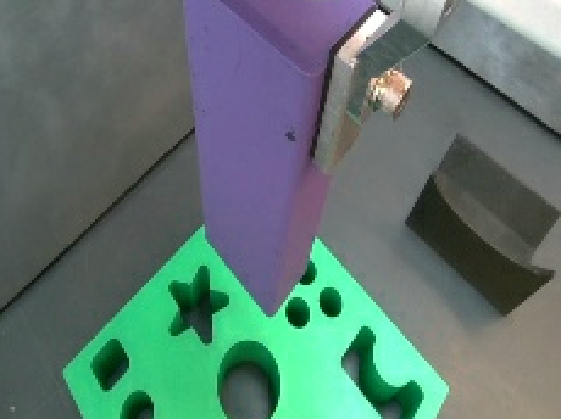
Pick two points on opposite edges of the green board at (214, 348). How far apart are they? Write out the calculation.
Actual span ≈ 27.2 cm
Opposite edges: (86, 348), (413, 348)
Span in the image = 413 - 86 = 327 px
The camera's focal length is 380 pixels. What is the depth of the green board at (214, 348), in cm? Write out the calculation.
Depth = focal length * actual span / span in the image = 380 * 27.2 / 327 = 31.6 cm
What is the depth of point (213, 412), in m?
0.29
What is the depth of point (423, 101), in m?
0.52
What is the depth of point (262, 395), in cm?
33.9
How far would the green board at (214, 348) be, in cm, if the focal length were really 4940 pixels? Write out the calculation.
Depth = focal length * actual span / span in the image = 4940 * 27.2 / 327 = 410.9 cm
